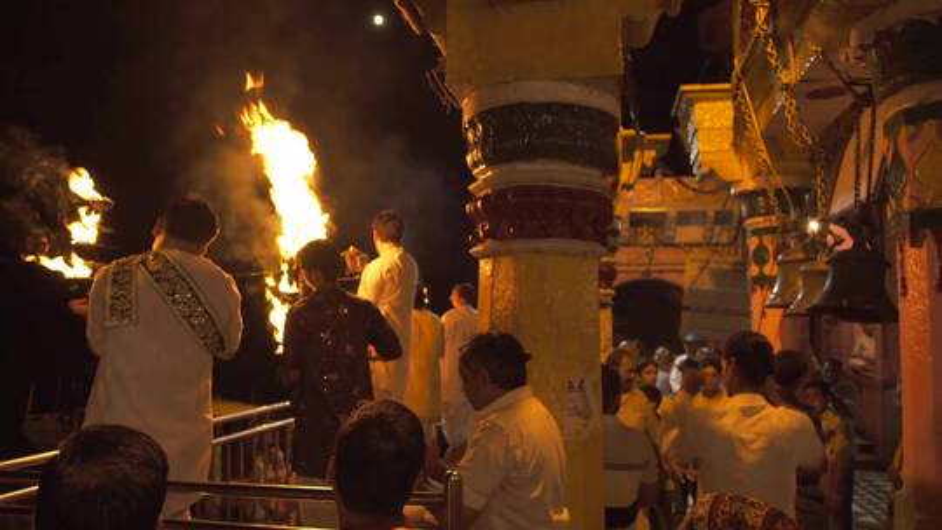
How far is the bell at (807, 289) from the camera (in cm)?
594.5
